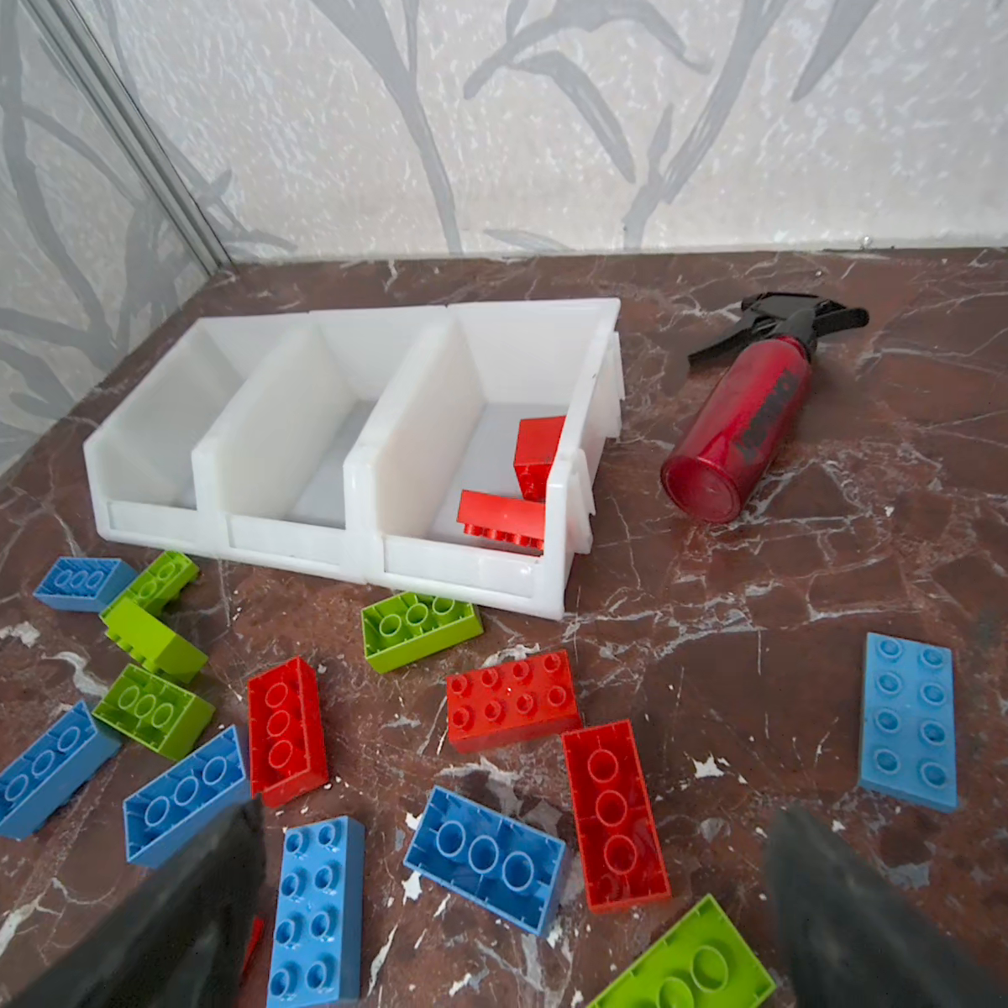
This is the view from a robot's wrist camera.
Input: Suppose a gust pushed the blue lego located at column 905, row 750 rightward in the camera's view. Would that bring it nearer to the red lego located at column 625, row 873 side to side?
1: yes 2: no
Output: 2
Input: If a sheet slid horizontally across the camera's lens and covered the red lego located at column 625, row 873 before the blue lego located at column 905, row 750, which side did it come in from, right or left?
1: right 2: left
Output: 2
